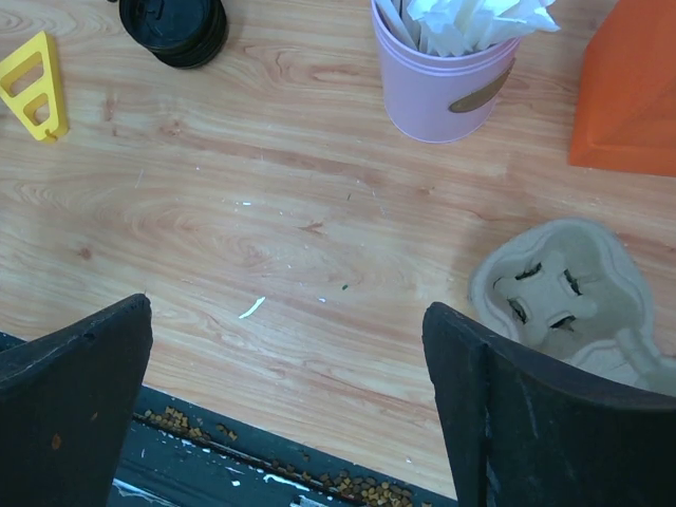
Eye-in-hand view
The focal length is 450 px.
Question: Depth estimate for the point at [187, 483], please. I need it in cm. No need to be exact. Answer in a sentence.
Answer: The depth of the point at [187, 483] is 45 cm.

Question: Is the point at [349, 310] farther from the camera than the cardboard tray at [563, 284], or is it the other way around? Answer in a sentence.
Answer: As for the point at [349, 310] and the cardboard tray at [563, 284], the farther away is the point at [349, 310].

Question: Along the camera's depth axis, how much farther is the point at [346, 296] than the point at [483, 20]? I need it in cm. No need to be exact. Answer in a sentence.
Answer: The point at [346, 296] is more remote from the camera than the point at [483, 20] by 20 cm.

